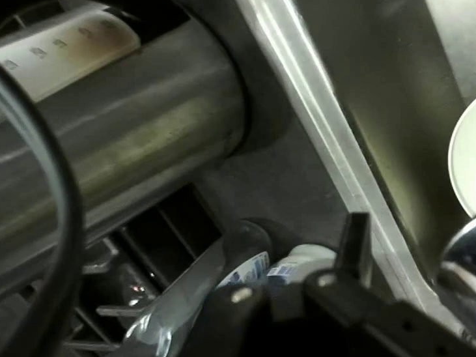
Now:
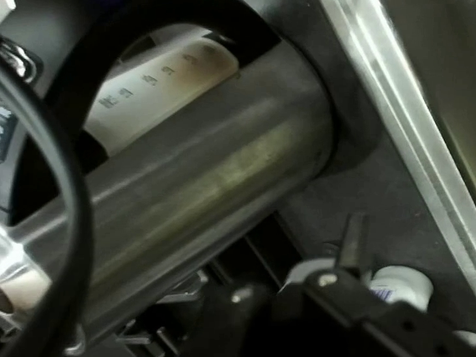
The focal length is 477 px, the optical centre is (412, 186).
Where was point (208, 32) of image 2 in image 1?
[107, 7]
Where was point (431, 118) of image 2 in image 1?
[337, 104]
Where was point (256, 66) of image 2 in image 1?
[159, 43]
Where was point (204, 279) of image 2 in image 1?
[114, 252]
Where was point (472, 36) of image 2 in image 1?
[387, 25]
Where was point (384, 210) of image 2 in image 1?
[297, 190]
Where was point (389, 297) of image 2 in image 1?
[298, 274]
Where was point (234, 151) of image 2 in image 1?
[131, 128]
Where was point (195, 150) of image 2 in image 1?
[87, 125]
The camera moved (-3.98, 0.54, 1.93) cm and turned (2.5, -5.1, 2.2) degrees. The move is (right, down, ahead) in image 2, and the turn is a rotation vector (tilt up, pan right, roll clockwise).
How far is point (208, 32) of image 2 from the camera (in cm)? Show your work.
Match in image 1: (107, 7)
Lens distortion: small
Corrected for the turn = (107, 7) rotated by (-2.5, 5.1, -2.2) degrees = (162, 49)
Parallax in x = 162 - 208 = -46 px
Pixels from centre = 162 - 412 = -250 px
Depth = (focal length * move right - pixels from centre * move ahead) / parallax = (477 * (-3.98) - (-250) * 1.93) / (-46) = (-1898.46 - (-482.5)) / (-46) = -1415.96 / (-46) = 30.8 cm
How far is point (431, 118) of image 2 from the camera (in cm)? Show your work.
Match in image 1: (337, 104)
Lens distortion: small
Corrected for the turn = (337, 104) rotated by (-2.5, 5.1, -2.2) degrees = (378, 128)
Parallax in x = 378 - 431 = -53 px
Pixels from centre = 378 - 412 = -34 px
Depth = (focal length * move right - pixels from centre * move ahead) / parallax = (477 * (-3.98) - (-34) * 1.93) / (-53) = (-1898.46 - (-65.62)) / (-53) = -1832.84 / (-53) = 34.6 cm
